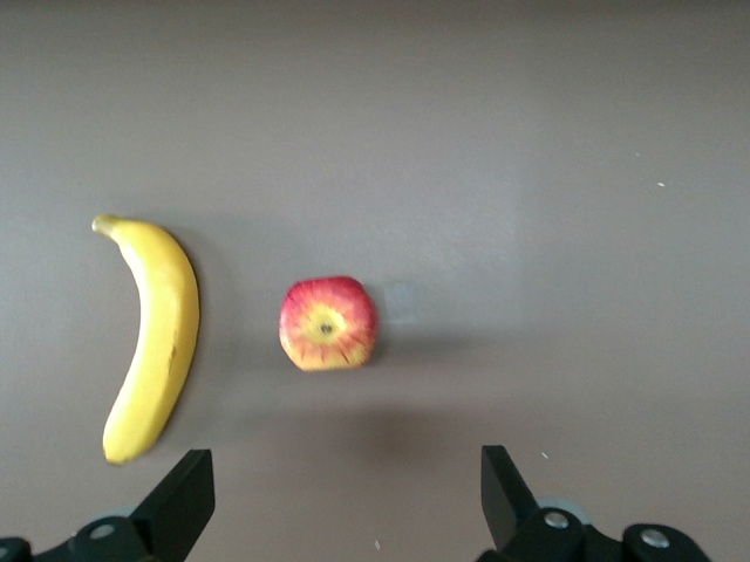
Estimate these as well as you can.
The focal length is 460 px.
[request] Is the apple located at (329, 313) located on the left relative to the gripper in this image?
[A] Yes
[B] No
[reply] A
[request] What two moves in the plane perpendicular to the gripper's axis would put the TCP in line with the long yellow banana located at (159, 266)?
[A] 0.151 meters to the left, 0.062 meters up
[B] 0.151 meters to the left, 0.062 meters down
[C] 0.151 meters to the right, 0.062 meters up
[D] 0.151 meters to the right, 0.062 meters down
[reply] A
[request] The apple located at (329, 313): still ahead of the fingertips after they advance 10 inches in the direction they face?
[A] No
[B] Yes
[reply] A
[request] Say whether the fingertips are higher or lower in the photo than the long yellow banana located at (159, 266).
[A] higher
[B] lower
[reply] B
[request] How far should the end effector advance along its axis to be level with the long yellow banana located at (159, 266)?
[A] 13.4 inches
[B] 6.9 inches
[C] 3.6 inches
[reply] B
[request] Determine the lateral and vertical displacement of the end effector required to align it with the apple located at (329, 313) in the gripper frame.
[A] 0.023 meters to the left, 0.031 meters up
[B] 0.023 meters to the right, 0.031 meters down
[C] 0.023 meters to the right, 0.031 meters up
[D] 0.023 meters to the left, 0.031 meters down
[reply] A
